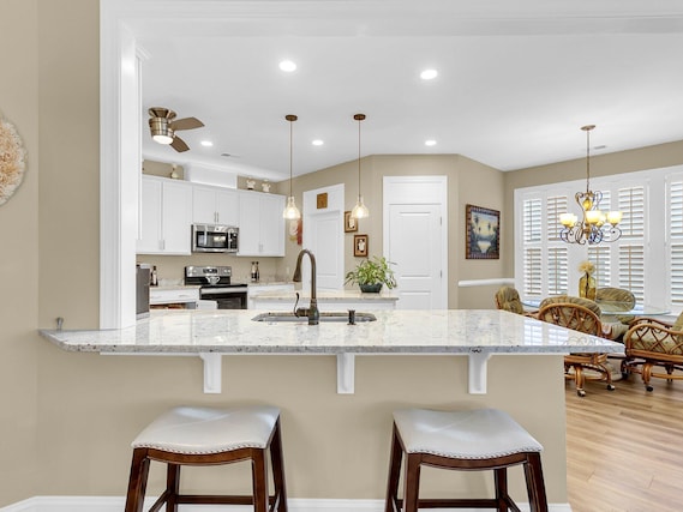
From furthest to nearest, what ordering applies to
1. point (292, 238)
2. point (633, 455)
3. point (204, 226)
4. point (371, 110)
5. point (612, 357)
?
1. point (292, 238)
2. point (204, 226)
3. point (612, 357)
4. point (371, 110)
5. point (633, 455)

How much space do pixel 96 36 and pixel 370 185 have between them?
146 inches

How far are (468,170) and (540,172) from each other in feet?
4.17

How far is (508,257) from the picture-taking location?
6175 mm

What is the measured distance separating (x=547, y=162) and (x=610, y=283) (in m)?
1.85

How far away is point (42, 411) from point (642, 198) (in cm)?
615

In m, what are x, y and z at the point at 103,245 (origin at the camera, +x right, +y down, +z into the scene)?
(-1.05, -0.05, 1.72)

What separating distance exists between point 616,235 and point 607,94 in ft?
8.13

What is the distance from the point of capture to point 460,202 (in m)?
5.25

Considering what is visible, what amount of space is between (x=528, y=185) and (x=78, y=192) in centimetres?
584

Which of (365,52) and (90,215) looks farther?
(365,52)

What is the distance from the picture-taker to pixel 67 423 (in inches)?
69.4

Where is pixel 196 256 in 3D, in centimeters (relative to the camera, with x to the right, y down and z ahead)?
(-212, 0, 571)

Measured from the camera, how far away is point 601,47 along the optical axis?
2616mm

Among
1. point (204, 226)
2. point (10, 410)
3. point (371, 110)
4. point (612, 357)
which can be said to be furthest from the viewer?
point (204, 226)

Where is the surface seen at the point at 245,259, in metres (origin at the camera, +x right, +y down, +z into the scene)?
(-1.56, 0.06, 6.35)

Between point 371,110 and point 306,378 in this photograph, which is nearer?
point 306,378

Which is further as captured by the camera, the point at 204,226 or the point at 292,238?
the point at 292,238

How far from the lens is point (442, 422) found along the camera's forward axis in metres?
1.46

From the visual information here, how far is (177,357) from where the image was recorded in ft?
5.83

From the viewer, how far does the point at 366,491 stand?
1.80 meters

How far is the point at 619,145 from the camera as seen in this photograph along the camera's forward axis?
485cm

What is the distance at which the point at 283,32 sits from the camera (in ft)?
5.97
